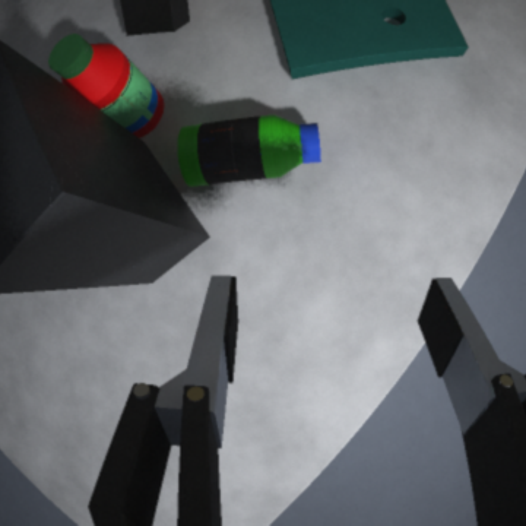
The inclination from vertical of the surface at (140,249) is 0°.
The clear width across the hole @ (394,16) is 0.022 meters.
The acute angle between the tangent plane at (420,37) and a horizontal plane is 0°.
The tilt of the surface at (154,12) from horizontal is 52°.
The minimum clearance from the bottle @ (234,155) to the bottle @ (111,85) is 0.042 meters.
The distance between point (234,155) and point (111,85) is 0.103 meters.
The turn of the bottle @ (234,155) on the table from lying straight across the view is 3°.
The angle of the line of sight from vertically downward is 8°.
